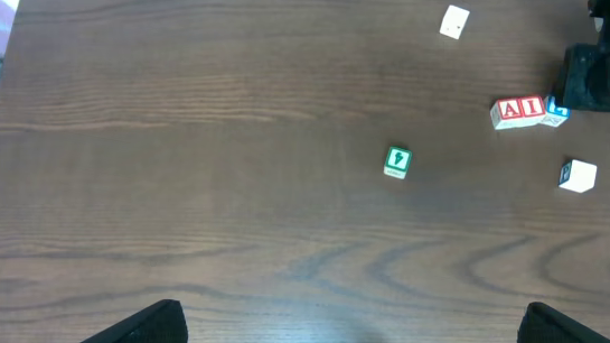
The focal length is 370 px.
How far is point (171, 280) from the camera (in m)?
0.48
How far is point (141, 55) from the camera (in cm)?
57.3
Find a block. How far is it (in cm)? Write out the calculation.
Position in the image: (578, 174)
Opposite edges: (574, 191), (581, 162)
Size in pixels = sqrt((581 - 574)^2 + (191 - 162)^2) = 30 px
Real size ≈ 3.8 cm
Depth = focal length * real size / size in pixels = 370 * 3.8 / 30 = 46.9 cm
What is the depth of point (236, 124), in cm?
53.1
